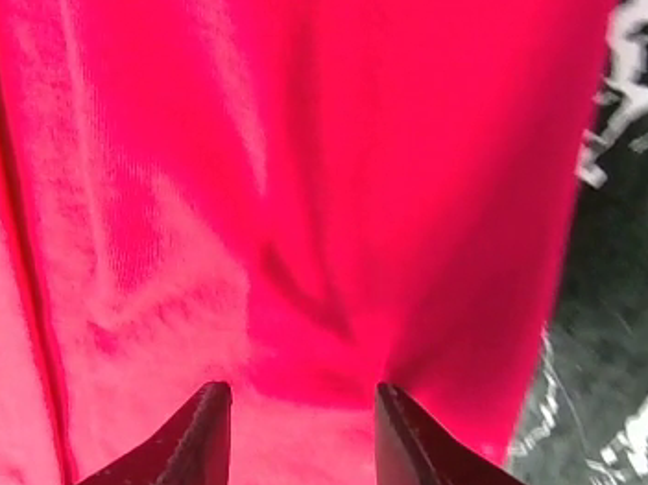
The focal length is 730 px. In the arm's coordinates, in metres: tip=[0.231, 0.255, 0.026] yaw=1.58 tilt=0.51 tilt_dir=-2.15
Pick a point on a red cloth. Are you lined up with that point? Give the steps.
Red cloth: pixel (98, 137)
Where the gripper would land: (324, 365)
Gap right in the picture ≈ -0.050 m
Gap up in the picture ≈ 0.046 m
Picture right, in the arm's axes = (cos(yaw), sin(yaw)) = (cos(1.58), sin(1.58)) = (-0.009, 1.000)
Picture up, in the arm's axes = (-sin(yaw), cos(yaw)) = (-1.000, -0.009)
Move = gap right × picture right + gap up × picture up = -0.050 × (-0.009, 1.000) + 0.046 × (-1.000, -0.009) = (-0.046, -0.050) m
Goal = tip + move = (0.231, 0.255) + (-0.046, -0.050) = (0.185, 0.205) m
Length of the move = √((-0.046)² + (-0.050)²) = 0.068 m
Lined up (within 0.02 m)? 0.068 ≥ 0.02, so no
